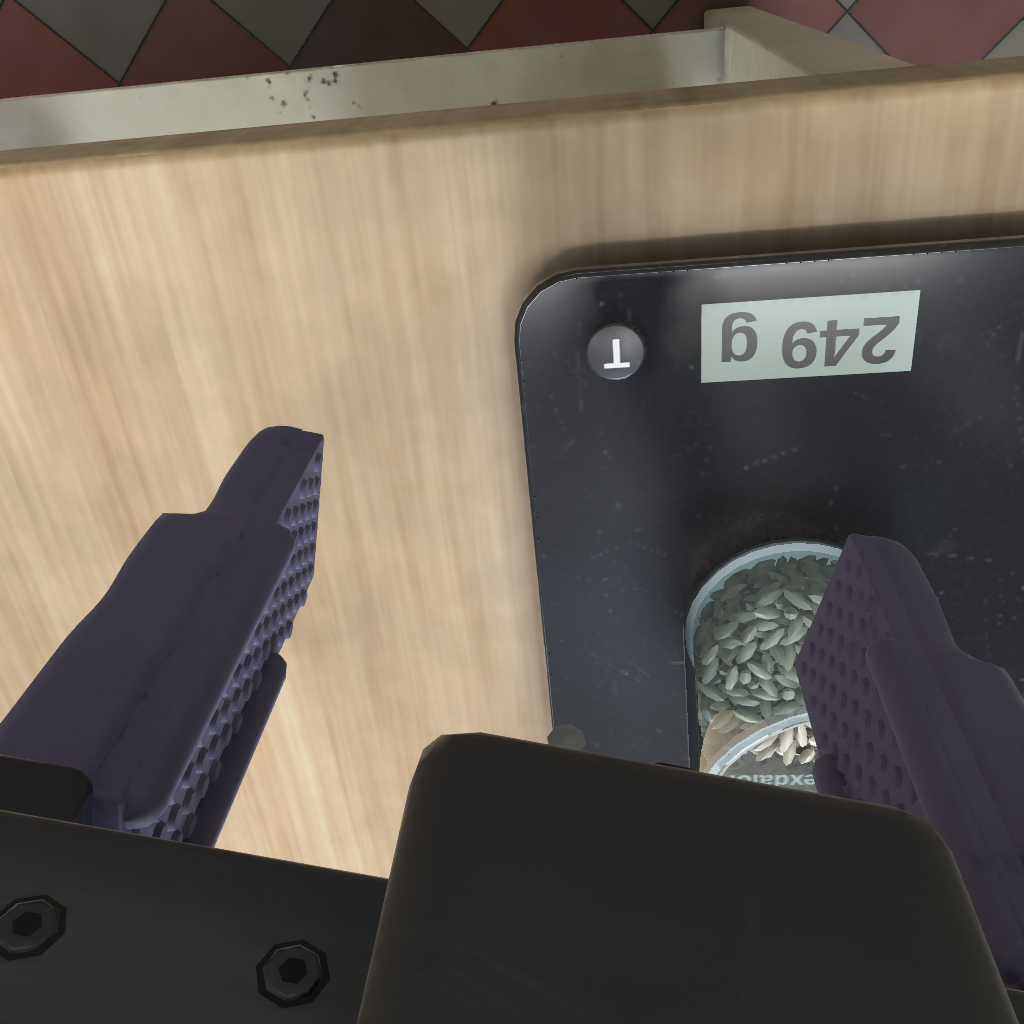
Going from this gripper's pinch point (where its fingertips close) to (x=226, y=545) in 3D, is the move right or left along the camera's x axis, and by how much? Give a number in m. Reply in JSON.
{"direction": "left", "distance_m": 0.045}

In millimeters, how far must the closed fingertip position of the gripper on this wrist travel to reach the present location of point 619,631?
182

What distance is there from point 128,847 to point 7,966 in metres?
0.01

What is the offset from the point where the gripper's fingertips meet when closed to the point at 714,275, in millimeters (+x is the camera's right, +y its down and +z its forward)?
(47, -73, 112)

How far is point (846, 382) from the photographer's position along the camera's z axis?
0.28 m

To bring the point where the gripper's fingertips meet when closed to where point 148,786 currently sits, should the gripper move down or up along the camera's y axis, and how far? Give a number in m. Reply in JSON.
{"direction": "down", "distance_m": 0.018}

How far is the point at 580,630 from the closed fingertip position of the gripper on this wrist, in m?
0.18

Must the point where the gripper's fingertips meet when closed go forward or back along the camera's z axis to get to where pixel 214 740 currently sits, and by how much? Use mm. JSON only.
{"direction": "back", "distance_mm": 44}

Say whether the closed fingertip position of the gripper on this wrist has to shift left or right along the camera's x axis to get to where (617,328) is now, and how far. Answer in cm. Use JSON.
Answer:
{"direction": "right", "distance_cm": 2.1}

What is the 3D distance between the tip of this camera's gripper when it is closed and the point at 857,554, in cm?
4.4

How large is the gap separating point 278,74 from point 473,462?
2.329 feet

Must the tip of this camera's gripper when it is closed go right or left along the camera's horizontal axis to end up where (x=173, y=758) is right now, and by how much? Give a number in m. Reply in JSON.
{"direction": "left", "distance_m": 0.042}

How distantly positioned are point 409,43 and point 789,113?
35.39 inches

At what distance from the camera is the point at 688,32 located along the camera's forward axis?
84.3cm

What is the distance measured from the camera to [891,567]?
0.468 ft

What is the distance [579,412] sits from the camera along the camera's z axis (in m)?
0.29

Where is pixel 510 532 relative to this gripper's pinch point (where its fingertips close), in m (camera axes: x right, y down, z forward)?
(-0.010, 0.000, 0.181)

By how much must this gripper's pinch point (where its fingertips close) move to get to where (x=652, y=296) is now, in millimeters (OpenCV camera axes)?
(30, -69, 116)

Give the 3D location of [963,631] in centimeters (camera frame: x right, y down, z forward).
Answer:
(15.2, 4.0, 32.3)

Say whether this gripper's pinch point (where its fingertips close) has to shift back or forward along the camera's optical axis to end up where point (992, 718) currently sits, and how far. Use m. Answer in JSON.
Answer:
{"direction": "back", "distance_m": 0.042}
